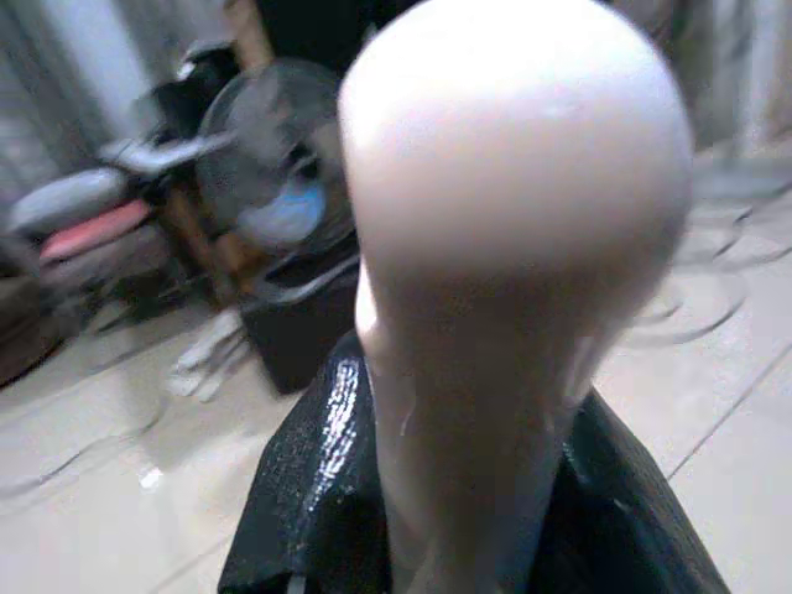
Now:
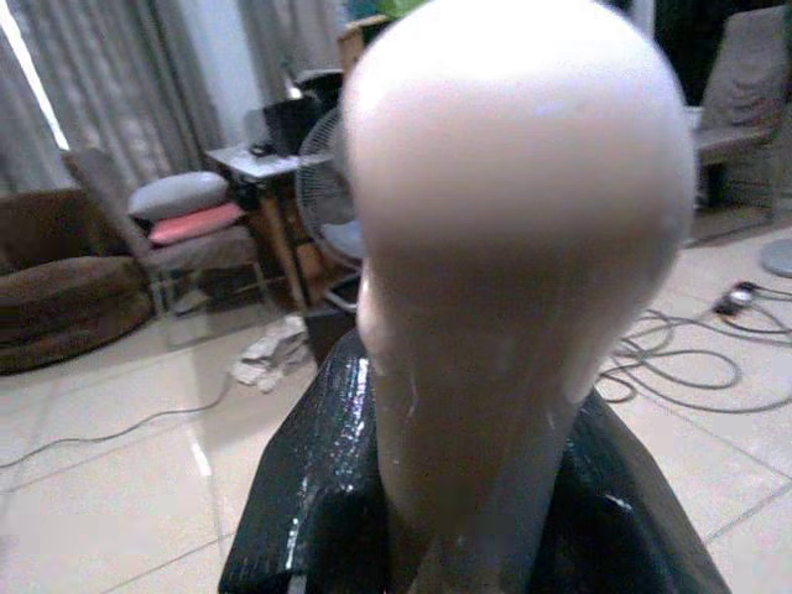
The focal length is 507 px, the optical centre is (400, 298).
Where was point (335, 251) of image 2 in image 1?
[258, 238]
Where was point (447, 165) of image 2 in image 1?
moved
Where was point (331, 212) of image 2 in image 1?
[249, 196]
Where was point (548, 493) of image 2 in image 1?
on the gripper
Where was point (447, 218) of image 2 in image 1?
moved
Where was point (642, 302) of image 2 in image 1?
on the gripper
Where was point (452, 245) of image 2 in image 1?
moved
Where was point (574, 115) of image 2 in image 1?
moved
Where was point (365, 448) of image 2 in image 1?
on the gripper
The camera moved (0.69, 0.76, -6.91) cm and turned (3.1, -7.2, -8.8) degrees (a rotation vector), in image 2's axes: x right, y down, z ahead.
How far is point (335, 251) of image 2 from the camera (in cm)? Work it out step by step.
Same point in image 1: (258, 238)
Lens distortion: small
Corrected for the turn = (258, 238) rotated by (-3.1, 7.2, 8.8) degrees = (333, 251)
Parallax in x = 333 - 335 = -2 px, too small to triangulate
Depth by eye ≈ 122.5 cm
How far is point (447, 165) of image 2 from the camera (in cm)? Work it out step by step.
Same point in image 1: it moved, so can't triangulate
Depth by eye ≈ 5.2 cm
